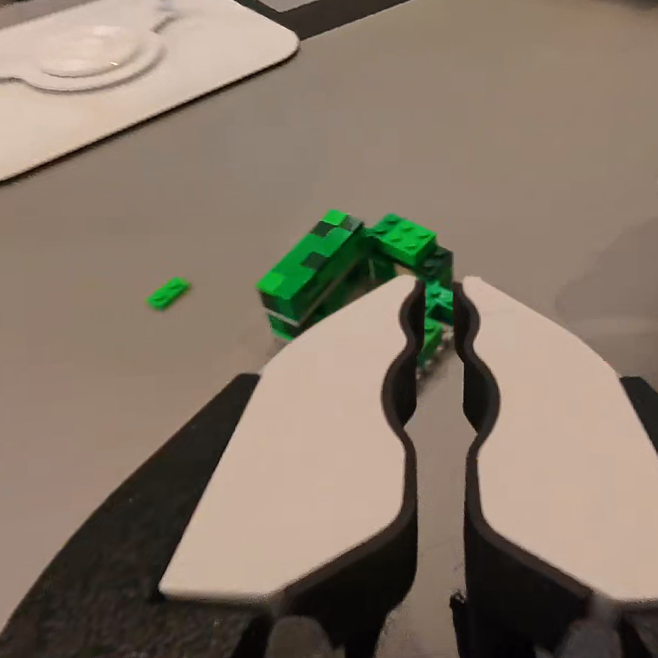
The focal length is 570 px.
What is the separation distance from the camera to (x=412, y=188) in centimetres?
29.1

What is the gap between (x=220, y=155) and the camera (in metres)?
0.33

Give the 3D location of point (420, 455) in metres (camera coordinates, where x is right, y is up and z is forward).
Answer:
(0.034, -0.044, 0.199)

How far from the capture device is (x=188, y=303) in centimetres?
26.2

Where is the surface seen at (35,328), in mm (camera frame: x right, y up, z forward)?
(-116, 0, 265)

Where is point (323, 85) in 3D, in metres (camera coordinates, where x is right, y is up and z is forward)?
(0.001, 0.152, 0.363)

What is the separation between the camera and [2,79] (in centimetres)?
39.7

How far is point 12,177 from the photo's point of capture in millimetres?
336

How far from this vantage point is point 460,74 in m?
0.35

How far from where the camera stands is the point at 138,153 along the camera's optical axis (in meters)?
0.34

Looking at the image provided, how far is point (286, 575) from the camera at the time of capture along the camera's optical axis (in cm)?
6.7

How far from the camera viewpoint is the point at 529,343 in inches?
3.84
